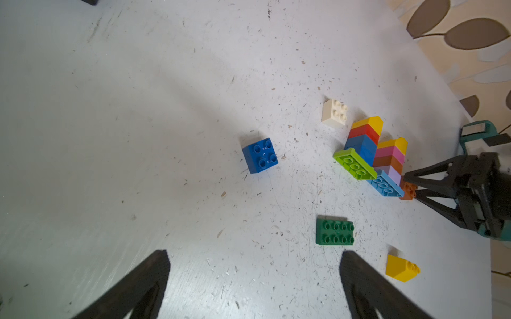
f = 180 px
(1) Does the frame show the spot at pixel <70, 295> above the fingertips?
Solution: no
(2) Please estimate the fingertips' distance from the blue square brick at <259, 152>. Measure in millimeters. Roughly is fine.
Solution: 120
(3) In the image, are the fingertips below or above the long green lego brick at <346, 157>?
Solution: below
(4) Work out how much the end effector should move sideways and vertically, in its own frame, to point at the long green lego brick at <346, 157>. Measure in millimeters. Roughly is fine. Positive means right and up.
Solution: 139, -30
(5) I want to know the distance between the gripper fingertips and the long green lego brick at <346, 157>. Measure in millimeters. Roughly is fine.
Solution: 226
